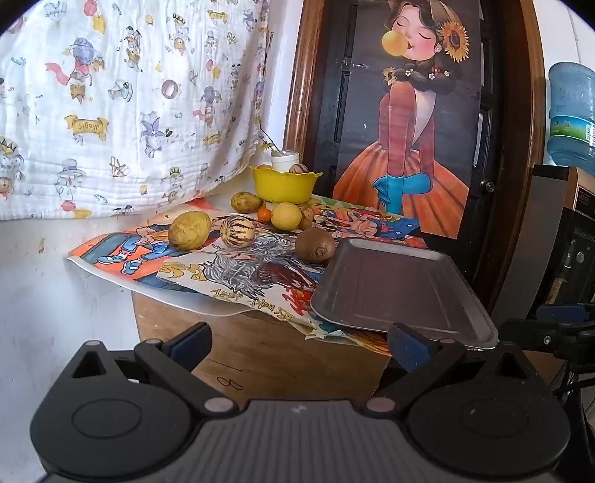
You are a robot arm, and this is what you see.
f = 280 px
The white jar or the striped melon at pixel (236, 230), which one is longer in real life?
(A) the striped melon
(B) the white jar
B
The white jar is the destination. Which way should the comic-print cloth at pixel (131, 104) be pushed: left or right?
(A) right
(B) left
A
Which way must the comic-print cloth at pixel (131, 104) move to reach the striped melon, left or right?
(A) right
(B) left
A
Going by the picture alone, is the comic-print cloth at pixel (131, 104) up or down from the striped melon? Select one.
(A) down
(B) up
B
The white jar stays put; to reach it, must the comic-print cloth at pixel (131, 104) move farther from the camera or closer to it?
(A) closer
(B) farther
B
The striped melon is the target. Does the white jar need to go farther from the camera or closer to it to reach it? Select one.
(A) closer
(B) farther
A
